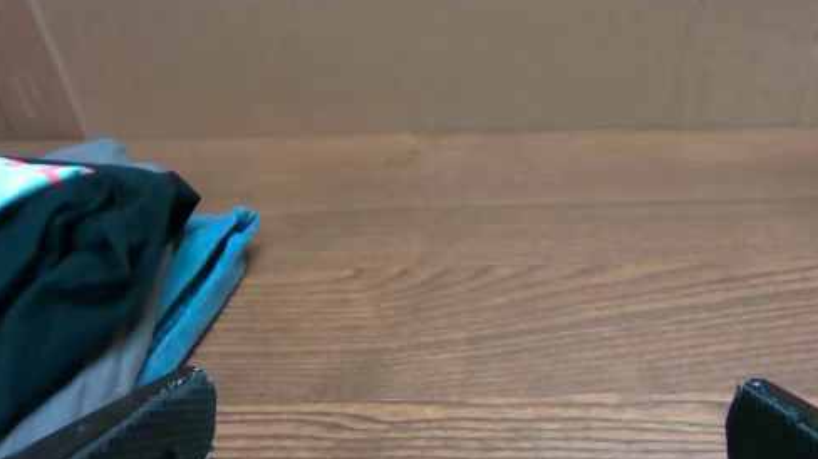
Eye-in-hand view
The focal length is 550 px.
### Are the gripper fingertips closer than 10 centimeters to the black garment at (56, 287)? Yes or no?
No

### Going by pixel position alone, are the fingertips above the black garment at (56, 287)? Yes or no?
No

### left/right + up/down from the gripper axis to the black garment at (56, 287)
Left 19.1 centimeters, down 6.9 centimeters

